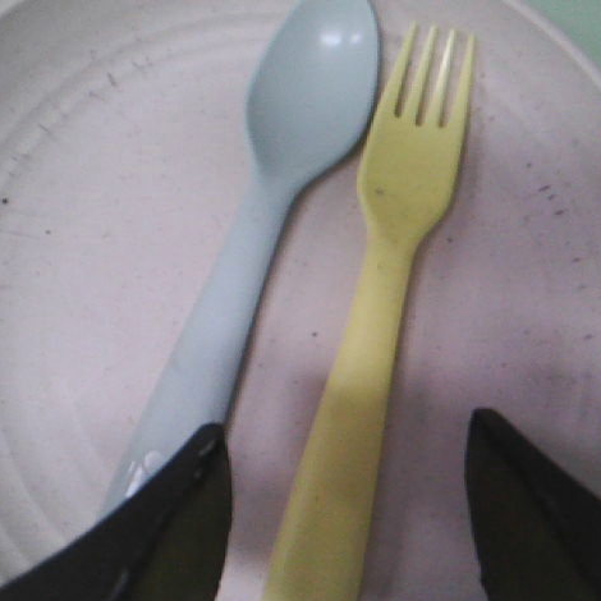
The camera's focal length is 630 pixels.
gripper pushed 0.03 metres where it points... still short of the plate at pixel (67, 256)? Answer: Yes.
my fingertips and the fork at pixel (411, 206): how far apart? Tell me briefly. Answer: The fork at pixel (411, 206) is 0.073 metres away.
sideways + vertical offset from gripper axis to the plate at pixel (67, 256)
Tell me briefly. Answer: 0.077 metres left and 0.021 metres up should do it.
hmm, the spoon at pixel (310, 90)... left of my hand or right? Tell me briefly. Answer: The answer is left.
